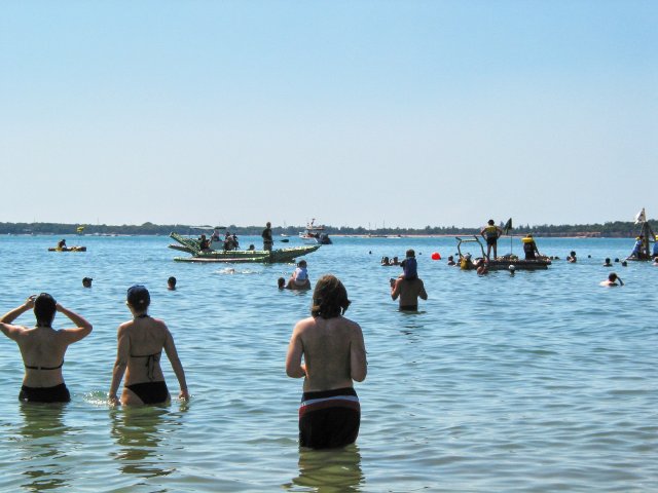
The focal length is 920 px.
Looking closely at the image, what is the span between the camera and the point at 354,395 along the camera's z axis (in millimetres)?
7547

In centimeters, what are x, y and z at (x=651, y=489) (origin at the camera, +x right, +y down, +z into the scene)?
(273, 206, 778)

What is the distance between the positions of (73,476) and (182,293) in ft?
83.1

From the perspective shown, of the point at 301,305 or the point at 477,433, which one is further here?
the point at 301,305

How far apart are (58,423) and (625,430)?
247 inches

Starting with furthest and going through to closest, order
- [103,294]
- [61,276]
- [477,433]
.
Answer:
[61,276], [103,294], [477,433]

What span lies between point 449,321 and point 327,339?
15712 millimetres

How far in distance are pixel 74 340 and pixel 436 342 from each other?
9898 millimetres

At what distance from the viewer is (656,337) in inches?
758

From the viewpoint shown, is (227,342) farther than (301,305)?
No

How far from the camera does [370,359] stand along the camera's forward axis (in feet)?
52.1

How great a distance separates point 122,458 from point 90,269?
47.4 metres

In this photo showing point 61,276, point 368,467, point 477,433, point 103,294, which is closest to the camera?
point 368,467

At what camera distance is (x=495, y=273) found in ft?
146

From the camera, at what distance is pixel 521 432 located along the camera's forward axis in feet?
32.6

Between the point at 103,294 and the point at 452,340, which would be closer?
the point at 452,340

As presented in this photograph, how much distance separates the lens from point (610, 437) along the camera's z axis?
9.77 metres

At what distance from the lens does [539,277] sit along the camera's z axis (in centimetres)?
4225

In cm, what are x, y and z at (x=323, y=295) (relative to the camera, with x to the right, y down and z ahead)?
(-4, 38, 721)

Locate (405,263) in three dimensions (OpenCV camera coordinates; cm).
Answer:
(184, 41, 2208)

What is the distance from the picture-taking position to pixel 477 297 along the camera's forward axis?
3106 cm

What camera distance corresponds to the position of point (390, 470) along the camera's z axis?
8398 mm

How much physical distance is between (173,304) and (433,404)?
17.5m
